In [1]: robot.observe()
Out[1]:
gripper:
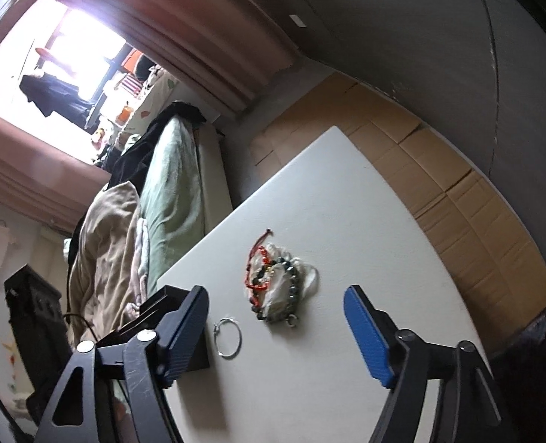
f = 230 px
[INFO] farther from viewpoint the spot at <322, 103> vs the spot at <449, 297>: the spot at <322, 103>
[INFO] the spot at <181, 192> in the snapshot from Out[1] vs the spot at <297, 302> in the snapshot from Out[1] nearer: the spot at <297, 302> in the snapshot from Out[1]
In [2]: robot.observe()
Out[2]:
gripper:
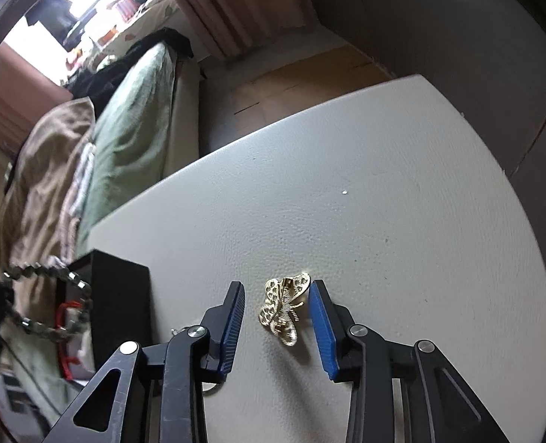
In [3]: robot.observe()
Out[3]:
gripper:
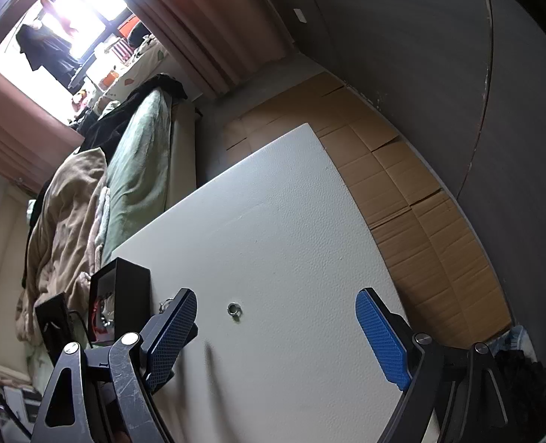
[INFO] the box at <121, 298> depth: 234 millimetres
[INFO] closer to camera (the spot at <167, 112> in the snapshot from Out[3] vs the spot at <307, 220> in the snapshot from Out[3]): the spot at <307, 220> in the snapshot from Out[3]
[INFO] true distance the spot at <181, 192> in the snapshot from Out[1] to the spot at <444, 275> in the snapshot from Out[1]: 749 millimetres
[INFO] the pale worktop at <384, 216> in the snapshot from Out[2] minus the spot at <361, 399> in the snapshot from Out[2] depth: 77 millimetres
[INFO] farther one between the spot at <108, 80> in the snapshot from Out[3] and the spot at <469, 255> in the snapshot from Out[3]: the spot at <108, 80> in the snapshot from Out[3]
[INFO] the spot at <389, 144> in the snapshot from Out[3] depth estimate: 701 millimetres
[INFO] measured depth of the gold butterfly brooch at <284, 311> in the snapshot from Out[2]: 122 millimetres
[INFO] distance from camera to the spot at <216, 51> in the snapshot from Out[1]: 1105 millimetres
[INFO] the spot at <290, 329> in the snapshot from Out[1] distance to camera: 207 millimetres
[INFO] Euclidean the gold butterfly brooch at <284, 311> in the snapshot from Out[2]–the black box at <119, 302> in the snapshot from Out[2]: 123 millimetres
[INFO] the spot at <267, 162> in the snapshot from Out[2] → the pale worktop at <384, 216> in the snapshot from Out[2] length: 93 millimetres
